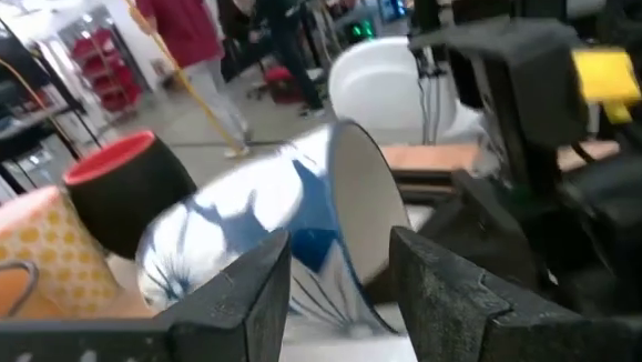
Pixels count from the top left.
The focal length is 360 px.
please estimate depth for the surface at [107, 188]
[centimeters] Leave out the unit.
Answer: 29.7
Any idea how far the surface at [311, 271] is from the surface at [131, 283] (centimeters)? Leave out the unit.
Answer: 29.7
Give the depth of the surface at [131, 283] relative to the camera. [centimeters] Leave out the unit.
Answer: 33.4
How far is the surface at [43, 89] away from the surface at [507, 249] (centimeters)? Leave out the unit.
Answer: 309.3
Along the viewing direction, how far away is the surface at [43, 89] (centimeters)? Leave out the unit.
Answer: 241.1
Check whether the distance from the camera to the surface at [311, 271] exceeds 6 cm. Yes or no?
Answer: yes
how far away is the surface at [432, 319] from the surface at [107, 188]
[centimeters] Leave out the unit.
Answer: 29.9
